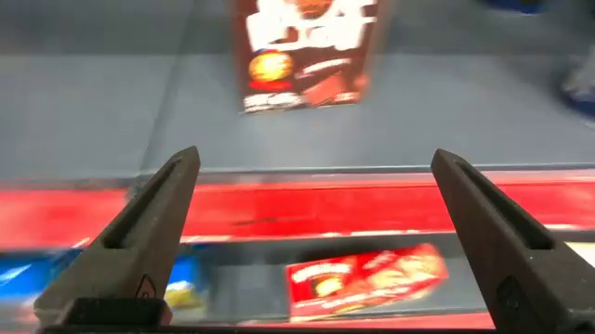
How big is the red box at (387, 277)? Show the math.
Real size ≈ 24.8 cm
Endpoints: (290, 294), (445, 268)
Size in the image = sqrt((445 - 290)^2 + (294 - 268)^2) = 157 px
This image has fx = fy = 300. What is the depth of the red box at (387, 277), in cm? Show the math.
Depth = focal length * real size / size in the image = 300 * 24.8 / 157 = 47.4 cm
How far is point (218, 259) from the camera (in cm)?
58.6
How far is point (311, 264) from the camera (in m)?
0.478
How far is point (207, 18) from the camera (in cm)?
31.3
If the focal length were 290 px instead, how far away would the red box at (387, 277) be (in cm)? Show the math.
Depth = focal length * real size / size in the image = 290 * 24.8 / 157 = 45.8 cm
